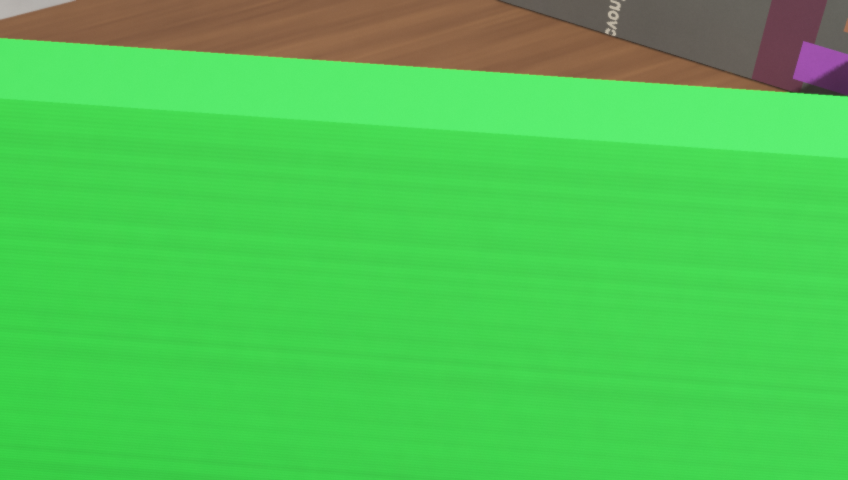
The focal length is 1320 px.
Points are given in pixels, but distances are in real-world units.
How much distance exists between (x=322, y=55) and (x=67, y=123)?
0.204 meters

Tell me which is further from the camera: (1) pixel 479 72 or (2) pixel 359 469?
(2) pixel 359 469

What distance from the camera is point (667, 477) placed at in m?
0.166

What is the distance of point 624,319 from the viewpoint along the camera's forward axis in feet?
0.480

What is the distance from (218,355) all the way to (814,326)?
0.068 metres

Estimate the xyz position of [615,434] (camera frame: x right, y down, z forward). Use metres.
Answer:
(0.023, 0.024, 0.161)

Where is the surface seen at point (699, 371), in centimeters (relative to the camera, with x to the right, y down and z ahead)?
(3.2, 1.5, 15.2)

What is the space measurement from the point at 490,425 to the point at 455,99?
4.7 centimetres

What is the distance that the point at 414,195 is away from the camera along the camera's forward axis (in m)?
0.135

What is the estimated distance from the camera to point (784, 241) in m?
0.136

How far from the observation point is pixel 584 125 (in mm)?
130

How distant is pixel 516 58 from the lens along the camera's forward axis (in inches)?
13.18

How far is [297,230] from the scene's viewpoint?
14.0cm

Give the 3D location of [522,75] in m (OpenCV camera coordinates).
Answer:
(0.010, -0.017, 0.135)

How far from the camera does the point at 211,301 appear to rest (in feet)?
0.490

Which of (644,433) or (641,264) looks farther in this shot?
(644,433)

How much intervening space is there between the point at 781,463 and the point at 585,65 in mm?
185

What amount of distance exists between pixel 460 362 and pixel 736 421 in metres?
0.034

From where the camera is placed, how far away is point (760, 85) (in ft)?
1.083

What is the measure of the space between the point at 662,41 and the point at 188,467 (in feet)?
0.666
